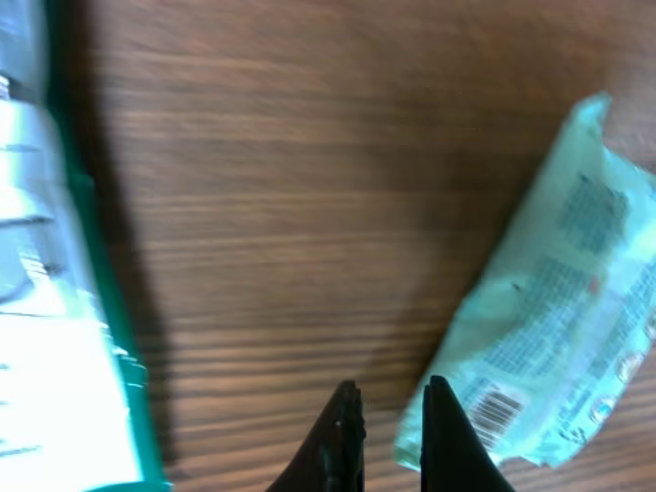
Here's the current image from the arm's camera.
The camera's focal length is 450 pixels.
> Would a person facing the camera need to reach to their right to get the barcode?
No.
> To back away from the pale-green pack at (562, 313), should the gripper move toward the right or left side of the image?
Left.
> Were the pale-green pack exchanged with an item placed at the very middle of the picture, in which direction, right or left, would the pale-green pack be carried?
Left.
